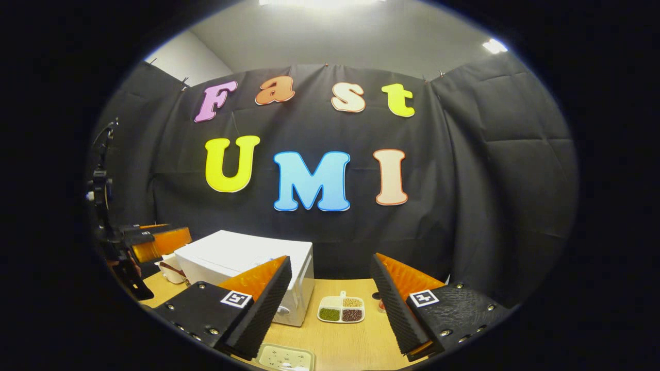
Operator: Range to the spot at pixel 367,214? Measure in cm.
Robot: ~73.0cm
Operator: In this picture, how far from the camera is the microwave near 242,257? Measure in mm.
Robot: ~393mm
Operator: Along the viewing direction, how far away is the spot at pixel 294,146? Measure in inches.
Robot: ~29.1in
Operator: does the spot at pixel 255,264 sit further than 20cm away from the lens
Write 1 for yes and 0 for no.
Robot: 1
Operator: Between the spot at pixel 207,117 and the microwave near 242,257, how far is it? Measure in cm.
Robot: ~91.2cm
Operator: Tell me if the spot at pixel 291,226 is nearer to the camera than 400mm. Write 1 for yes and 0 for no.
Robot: 0
